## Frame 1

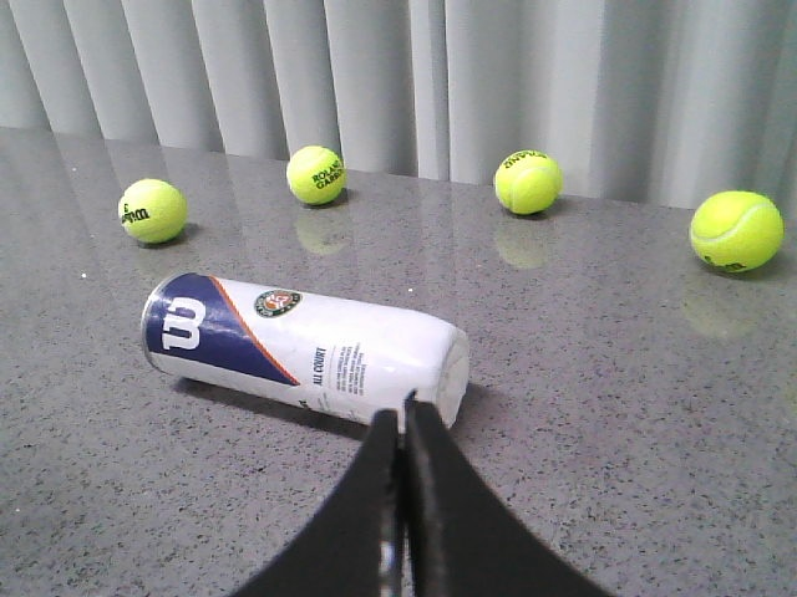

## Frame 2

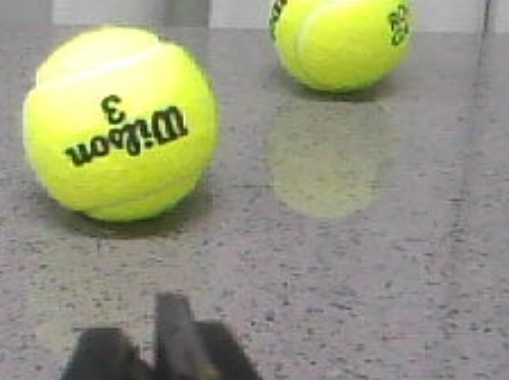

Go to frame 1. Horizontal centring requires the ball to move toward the left.
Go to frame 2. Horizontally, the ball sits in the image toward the left.
